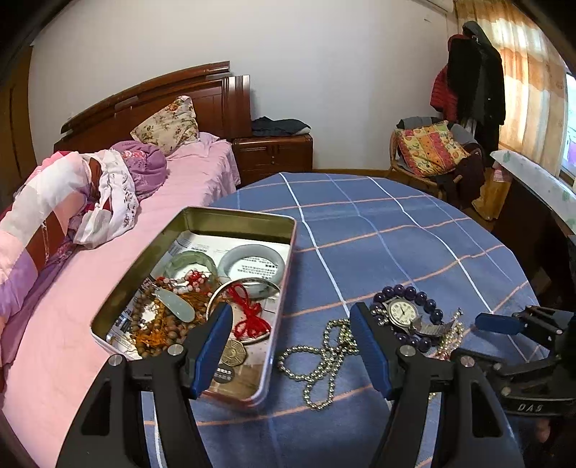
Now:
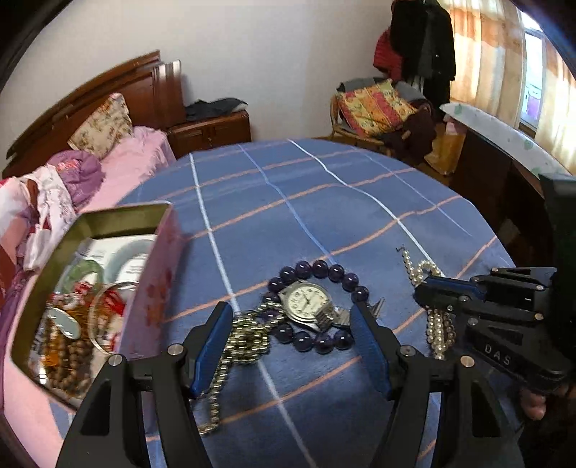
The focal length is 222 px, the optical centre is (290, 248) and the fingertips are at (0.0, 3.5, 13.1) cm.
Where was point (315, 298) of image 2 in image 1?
[408, 311]
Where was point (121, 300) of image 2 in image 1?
[243, 294]
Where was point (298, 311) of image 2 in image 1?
[397, 318]
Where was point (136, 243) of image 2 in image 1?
[252, 247]
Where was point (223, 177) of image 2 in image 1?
[321, 203]
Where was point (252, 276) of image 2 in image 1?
[356, 289]
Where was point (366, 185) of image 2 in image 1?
[434, 229]
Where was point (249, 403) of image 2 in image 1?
[358, 384]
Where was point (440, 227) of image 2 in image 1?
[488, 269]
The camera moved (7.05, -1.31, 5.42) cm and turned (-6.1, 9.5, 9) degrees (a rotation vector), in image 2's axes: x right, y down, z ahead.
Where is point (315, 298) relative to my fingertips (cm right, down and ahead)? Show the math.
In image 1: (408, 311)
Lens distortion: too large to triangulate
Depth by eye ≈ 16.0 cm
Right of the camera = (x - centre x) × depth / focal length = (315 - 290) × 16.0 / 222 = 1.8 cm
Down from the camera = (y - centre y) × depth / focal length = (298 - 248) × 16.0 / 222 = 3.6 cm
From the fingertips = (right, down, depth) - fingertips = (1.8, 3.6, 16.0) - (0.0, 3.5, 13.1) = (1.8, 0.1, 2.9) cm
Between the fingers? no
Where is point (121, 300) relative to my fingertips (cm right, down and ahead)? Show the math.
In image 1: (243, 294)
Lens distortion: too large to triangulate
Depth by eye ≈ 14.0 cm
Right of the camera ≈ -13.9 cm
Down from the camera ≈ 4.3 cm
From the fingertips = (right, down, depth) - fingertips = (-13.9, 4.3, 14.0) - (0.0, 3.5, 13.1) = (-13.9, 0.8, 0.9) cm
Between the fingers? no
